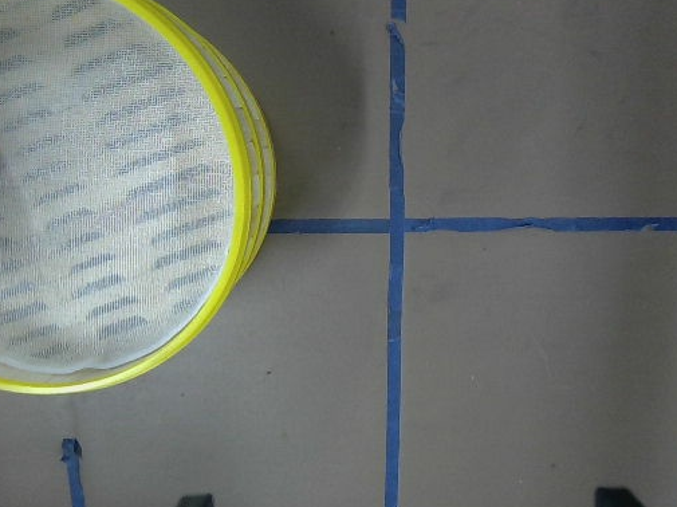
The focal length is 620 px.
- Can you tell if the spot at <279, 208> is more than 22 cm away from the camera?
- yes
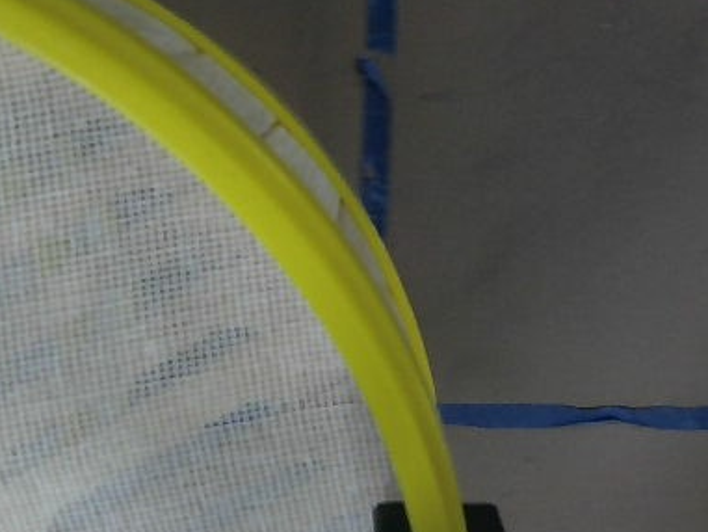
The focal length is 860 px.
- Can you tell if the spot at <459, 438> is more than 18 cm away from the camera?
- yes
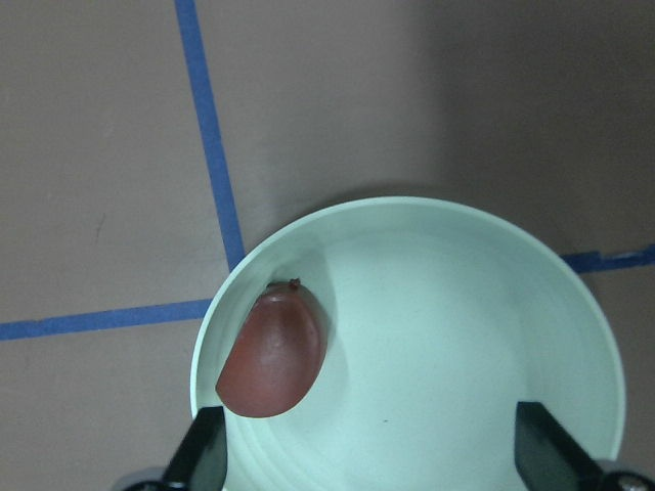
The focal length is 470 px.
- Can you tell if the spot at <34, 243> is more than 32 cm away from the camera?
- no
